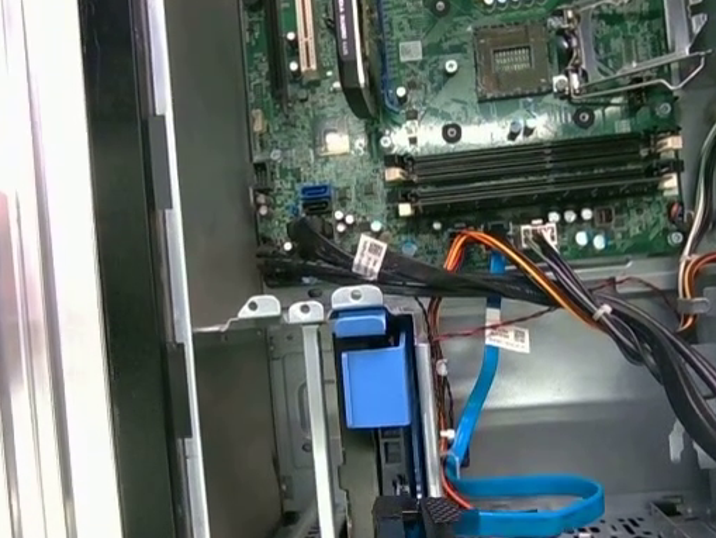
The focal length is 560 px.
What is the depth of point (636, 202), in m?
0.31
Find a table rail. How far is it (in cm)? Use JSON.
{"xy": [14, 388], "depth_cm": 37.8}
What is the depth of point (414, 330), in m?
0.20
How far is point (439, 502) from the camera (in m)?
0.16
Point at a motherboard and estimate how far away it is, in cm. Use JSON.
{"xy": [493, 90], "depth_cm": 32.1}
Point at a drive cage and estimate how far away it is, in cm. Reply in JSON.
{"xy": [298, 430], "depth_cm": 35.0}
